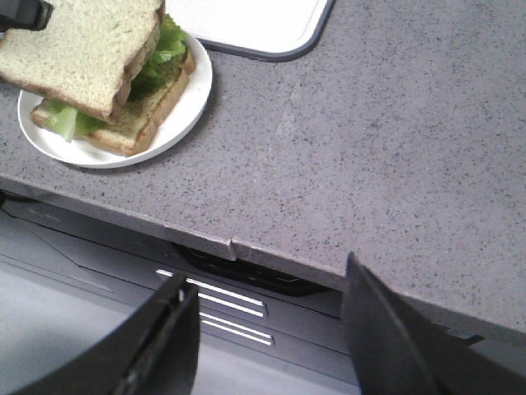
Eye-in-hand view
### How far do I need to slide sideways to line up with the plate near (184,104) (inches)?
left 3 inches

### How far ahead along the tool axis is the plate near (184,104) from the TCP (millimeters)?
291 millimeters

